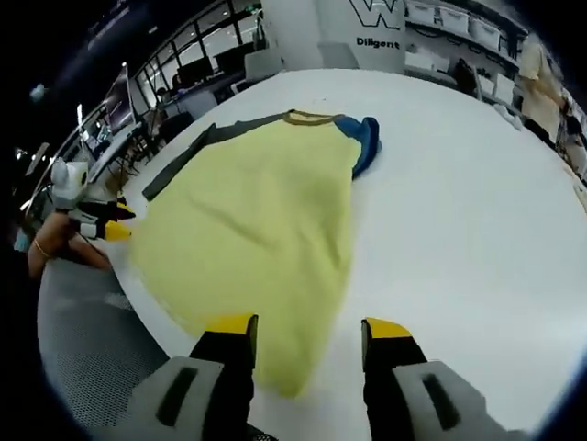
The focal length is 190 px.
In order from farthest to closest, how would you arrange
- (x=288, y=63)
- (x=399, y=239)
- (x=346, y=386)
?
(x=288, y=63), (x=399, y=239), (x=346, y=386)

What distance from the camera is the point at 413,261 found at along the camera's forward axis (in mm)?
164

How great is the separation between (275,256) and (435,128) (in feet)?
1.33

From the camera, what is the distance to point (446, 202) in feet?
0.64

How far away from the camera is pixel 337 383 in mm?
116

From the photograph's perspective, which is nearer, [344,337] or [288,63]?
[344,337]

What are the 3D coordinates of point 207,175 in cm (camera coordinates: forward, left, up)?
(29.3, 16.7, 9.5)

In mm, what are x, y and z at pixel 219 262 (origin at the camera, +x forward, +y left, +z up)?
(194, 93, -35)

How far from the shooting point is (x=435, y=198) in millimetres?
200

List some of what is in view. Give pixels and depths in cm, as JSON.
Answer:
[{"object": "blue sleeve", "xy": [363, 138], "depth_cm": 25.0}]

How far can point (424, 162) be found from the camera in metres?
0.24

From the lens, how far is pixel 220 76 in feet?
5.53

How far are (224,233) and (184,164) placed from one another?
0.26 metres

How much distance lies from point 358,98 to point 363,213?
396mm

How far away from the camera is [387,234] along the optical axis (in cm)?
18.5

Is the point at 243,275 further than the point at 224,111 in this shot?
No

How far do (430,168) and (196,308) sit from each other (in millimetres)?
350

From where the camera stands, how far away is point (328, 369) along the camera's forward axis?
0.407 ft
